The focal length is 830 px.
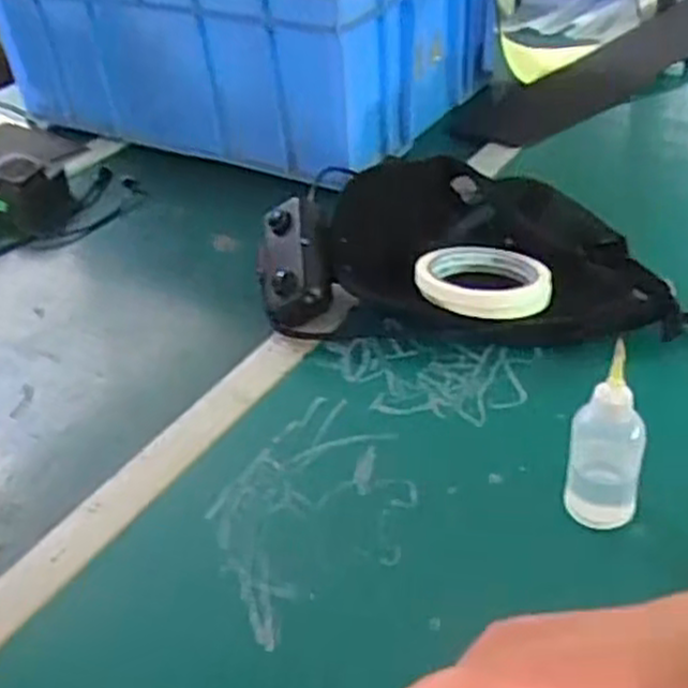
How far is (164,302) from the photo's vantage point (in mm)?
713

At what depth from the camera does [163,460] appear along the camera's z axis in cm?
54.0

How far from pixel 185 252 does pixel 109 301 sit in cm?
8.7

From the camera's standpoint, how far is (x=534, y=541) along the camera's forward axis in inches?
18.07

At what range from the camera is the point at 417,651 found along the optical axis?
1.372 feet

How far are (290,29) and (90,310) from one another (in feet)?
1.001

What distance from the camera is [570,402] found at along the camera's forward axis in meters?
0.539

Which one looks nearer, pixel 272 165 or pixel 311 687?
pixel 311 687

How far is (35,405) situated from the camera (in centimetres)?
60.5

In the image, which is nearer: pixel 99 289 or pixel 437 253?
pixel 437 253

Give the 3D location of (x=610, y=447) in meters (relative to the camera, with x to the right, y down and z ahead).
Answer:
(0.142, 0.055, 0.442)

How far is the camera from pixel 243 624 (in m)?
0.435

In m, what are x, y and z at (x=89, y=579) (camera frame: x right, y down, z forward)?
(-0.142, 0.131, 0.471)

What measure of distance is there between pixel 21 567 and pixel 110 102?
0.603 metres

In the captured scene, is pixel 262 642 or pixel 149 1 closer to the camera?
pixel 262 642

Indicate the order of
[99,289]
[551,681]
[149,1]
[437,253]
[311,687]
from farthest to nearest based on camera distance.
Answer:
[149,1] > [99,289] > [437,253] > [311,687] > [551,681]

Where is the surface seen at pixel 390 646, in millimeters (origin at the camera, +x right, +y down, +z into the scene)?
(24, 152, 424)

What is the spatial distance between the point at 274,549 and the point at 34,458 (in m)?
0.200

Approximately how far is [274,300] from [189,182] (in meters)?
0.323

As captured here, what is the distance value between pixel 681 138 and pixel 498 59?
0.254m

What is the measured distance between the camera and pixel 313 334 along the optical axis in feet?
2.021

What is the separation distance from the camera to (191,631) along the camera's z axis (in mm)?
437

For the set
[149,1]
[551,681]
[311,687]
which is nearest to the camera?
[551,681]
